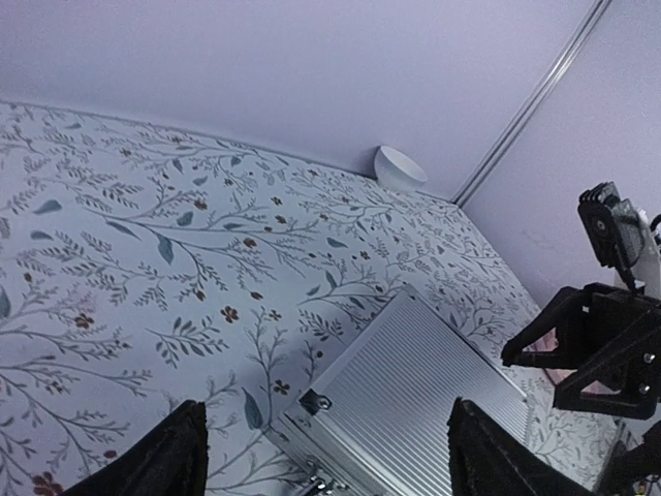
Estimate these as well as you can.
Query: nearer the camera? the surface at (197, 136) or the surface at (483, 174)
Result: The surface at (197, 136).
Query: Work out how far the surface at (528, 374) is from the camera's viewpoint. I need it in cm. A rough figure will do.
Result: Approximately 47 centimeters.
Query: Is the surface at (108, 58) at less than 20 centimeters from the camera? Answer yes or no.
Result: No.
Query: Calculate the distance from the surface at (172, 82) to the surface at (26, 324). I need it in cm. A rough figure will do.
Result: Approximately 41 centimeters.
